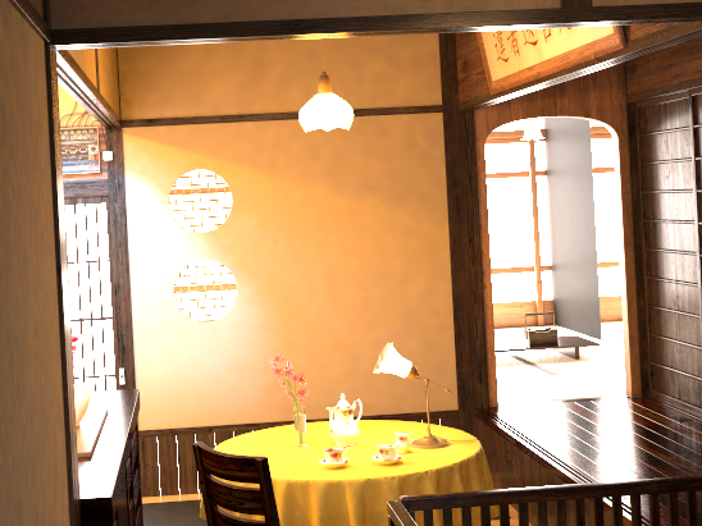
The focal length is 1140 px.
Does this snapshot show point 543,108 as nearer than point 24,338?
No

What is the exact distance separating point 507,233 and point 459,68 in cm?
902

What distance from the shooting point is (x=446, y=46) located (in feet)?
25.0

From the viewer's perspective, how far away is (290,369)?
562cm

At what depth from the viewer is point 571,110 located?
7.78 meters

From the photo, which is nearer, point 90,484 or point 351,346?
point 90,484

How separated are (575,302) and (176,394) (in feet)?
17.4

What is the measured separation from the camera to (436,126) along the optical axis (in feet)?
25.1

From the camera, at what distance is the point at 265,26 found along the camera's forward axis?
141 inches

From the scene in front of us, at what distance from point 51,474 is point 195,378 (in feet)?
14.4

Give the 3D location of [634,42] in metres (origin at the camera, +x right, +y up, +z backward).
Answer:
(1.15, 0.90, -4.68)

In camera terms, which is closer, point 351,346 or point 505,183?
point 351,346

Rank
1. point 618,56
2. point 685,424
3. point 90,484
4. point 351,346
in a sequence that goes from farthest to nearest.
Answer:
point 351,346, point 685,424, point 618,56, point 90,484

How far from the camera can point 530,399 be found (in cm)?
802

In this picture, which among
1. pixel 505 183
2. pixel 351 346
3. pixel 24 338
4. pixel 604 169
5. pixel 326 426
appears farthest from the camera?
pixel 505 183

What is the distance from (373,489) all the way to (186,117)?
131 inches

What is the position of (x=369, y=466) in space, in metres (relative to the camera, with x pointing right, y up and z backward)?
(0.08, -0.91, -5.18)

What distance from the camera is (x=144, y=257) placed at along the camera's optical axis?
7.41m

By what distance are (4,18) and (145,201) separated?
479 cm

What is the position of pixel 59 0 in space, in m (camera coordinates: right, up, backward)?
(-0.92, 0.83, -3.50)

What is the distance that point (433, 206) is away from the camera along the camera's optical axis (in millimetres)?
7674

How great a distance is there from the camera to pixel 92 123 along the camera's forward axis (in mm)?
7317

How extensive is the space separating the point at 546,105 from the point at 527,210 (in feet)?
29.0
